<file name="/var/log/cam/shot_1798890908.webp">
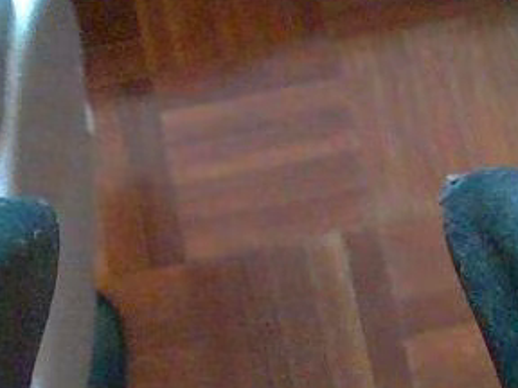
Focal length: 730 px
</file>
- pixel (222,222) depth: 52.4cm
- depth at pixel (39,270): 9.0cm
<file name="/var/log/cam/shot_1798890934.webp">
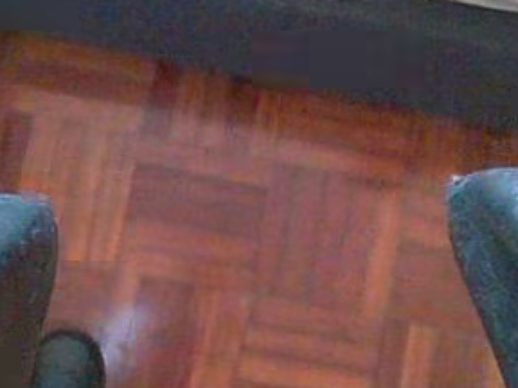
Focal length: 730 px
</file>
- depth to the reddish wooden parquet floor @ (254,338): 67.5cm
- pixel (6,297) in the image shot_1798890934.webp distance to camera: 7.7cm
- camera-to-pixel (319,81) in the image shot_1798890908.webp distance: 54.4cm
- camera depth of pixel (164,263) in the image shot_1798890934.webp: 67.5cm
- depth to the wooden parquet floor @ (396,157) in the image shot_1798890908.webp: 54.0cm
